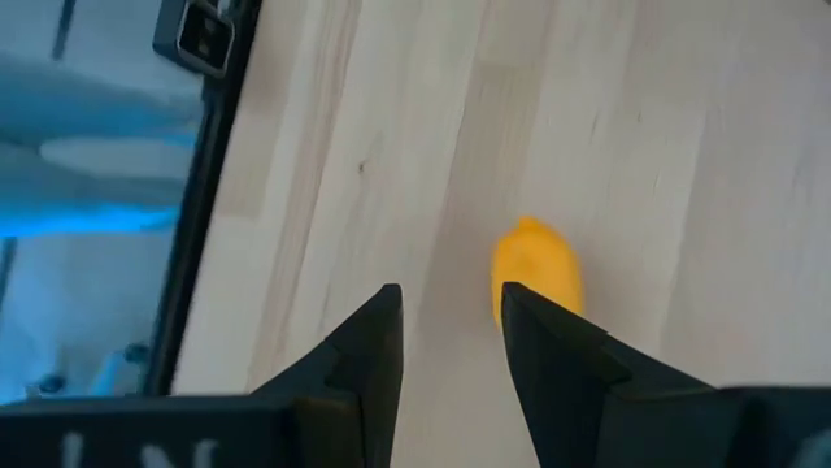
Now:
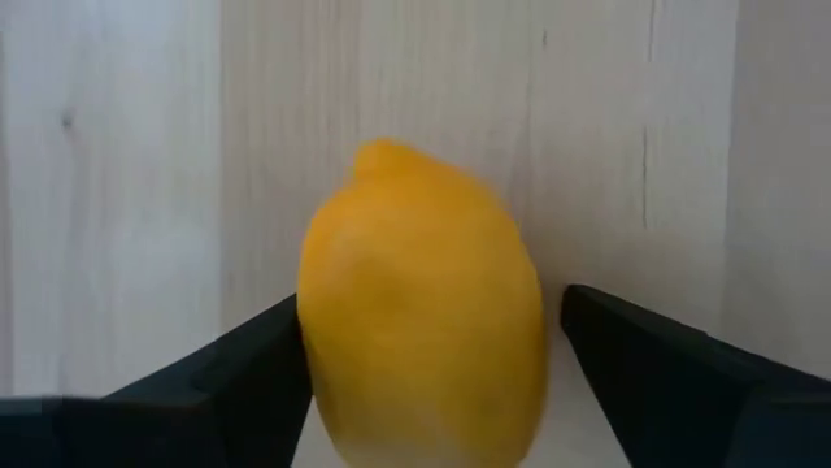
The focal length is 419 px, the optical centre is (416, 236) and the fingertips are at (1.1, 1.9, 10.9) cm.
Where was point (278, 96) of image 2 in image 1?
[481, 183]
